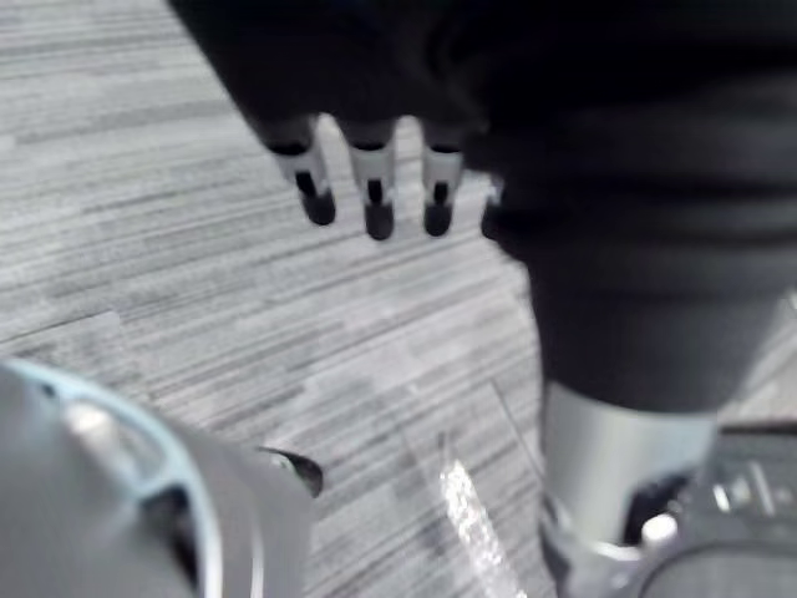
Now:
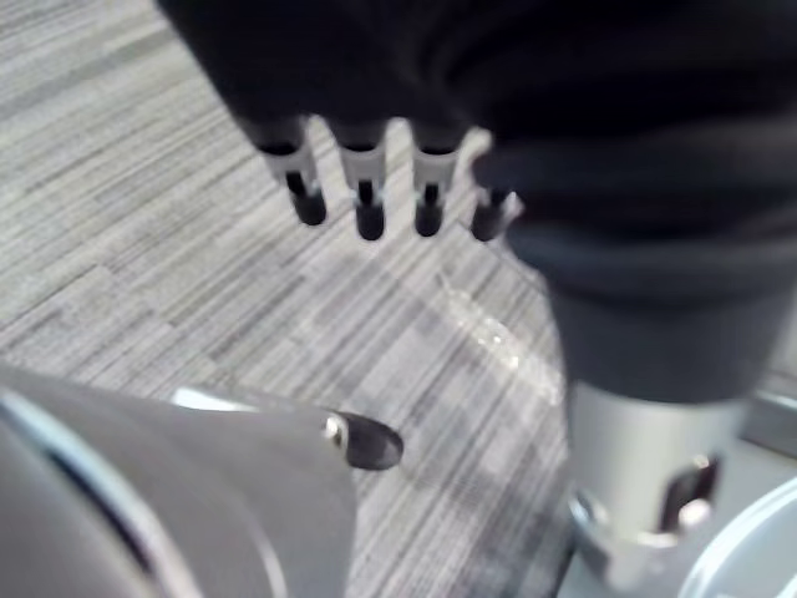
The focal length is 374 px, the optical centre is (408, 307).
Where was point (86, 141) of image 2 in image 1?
[165, 179]
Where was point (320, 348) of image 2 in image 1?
hidden
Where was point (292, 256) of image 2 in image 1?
[304, 362]
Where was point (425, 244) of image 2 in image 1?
[444, 395]
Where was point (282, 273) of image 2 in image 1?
[285, 377]
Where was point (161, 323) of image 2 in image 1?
[141, 391]
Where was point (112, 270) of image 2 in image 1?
[123, 320]
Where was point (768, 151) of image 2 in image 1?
on the gripper
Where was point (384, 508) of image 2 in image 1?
out of view
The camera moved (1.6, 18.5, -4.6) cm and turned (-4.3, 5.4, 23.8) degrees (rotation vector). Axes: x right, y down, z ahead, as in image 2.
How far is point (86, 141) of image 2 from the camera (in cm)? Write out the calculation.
Same point in image 1: (165, 179)
Lens distortion: small
Without the rotation = (165, 179) rotated by (4.3, -5.4, -23.8) degrees = (66, 265)
Shift in y = 265 - 141 = 124 px
Pixels from centre = 265 - 307 = -42 px
Depth = (focal length * move down - pixels from centre * move ahead) / shift = (374 * 18.5 - (-42) * (-4.6)) / 124 = (6919 - 193.2) / 124 = 6725.8 / 124 = 54.2 cm
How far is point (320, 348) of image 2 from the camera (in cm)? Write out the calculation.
Same point in image 1: hidden, so can't triangulate
Estimated depth ~ 54.3 cm
